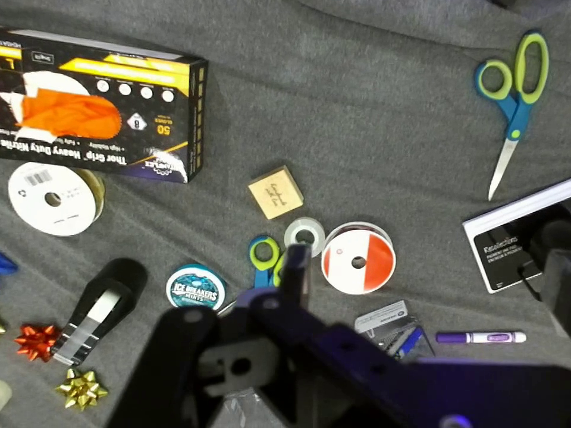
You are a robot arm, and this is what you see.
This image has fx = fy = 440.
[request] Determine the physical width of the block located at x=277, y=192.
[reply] 5.5 cm
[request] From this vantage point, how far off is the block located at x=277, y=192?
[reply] 53.0 cm
